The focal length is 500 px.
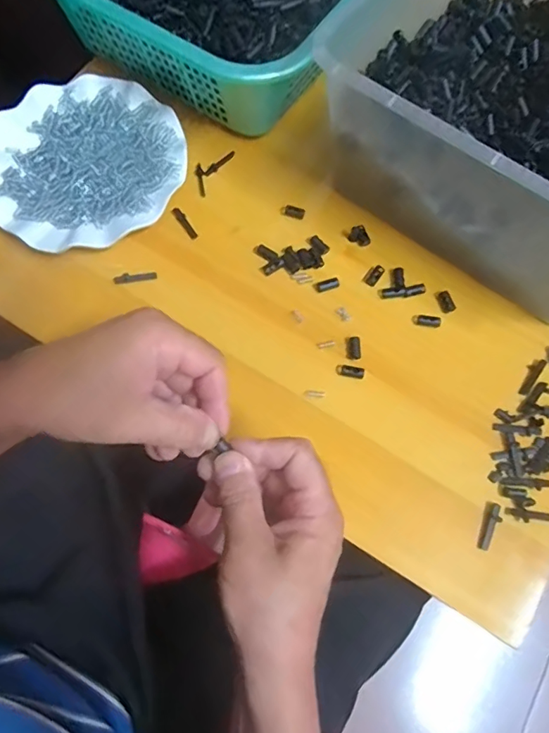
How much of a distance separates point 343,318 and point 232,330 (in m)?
0.10

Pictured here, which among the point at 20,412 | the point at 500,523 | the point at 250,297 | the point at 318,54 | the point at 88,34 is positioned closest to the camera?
the point at 20,412

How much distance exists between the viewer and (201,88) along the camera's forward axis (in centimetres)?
44.3

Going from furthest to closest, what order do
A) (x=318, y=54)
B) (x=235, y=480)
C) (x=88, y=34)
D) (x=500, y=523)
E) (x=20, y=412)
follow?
(x=88, y=34), (x=500, y=523), (x=318, y=54), (x=235, y=480), (x=20, y=412)

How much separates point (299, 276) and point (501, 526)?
256 mm

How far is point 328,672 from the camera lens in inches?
15.67

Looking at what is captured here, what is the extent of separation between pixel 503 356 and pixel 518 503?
4.70 inches

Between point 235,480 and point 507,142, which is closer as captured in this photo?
point 235,480

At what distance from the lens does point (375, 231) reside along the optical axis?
452mm

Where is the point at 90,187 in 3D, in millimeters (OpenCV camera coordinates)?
(-163, -159, 440)

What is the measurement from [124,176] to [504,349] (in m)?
0.36

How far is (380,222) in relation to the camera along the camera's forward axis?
0.46 meters

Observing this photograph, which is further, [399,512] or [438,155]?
[438,155]

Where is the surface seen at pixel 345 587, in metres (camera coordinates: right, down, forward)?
(0.056, 0.174, 0.392)

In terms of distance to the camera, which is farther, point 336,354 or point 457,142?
point 336,354

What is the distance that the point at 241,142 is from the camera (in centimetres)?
48.1

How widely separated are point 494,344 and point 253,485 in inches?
10.01

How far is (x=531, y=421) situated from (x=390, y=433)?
0.11 metres

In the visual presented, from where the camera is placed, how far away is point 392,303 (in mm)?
430

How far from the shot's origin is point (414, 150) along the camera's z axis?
439mm

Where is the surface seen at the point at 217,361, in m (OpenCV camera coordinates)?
(-0.034, -0.003, 0.291)

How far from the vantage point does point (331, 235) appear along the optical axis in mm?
453

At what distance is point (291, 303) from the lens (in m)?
0.43
